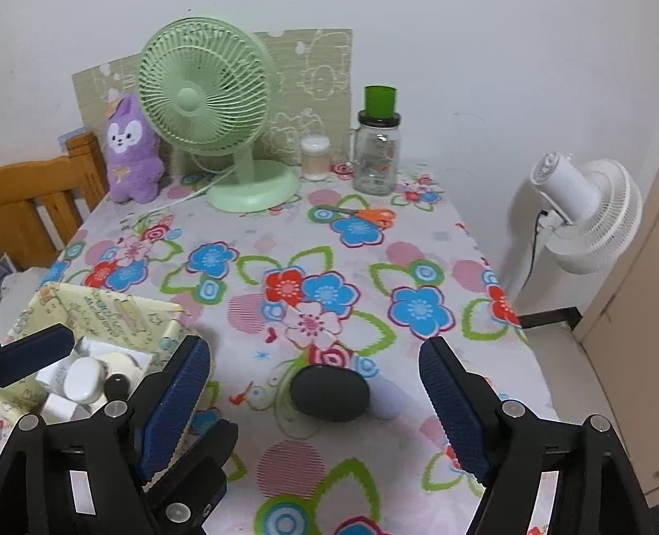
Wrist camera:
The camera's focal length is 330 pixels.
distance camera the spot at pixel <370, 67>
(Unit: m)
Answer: The spot at pixel <370, 67> sits about 0.55 m away.
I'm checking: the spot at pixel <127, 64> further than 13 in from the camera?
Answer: yes
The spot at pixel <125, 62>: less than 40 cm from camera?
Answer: no
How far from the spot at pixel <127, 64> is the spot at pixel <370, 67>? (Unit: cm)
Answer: About 49 cm.
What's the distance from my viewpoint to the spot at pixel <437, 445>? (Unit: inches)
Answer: Looks like 10 in.
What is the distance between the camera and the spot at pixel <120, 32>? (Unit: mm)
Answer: Roughly 428 mm from the viewpoint.
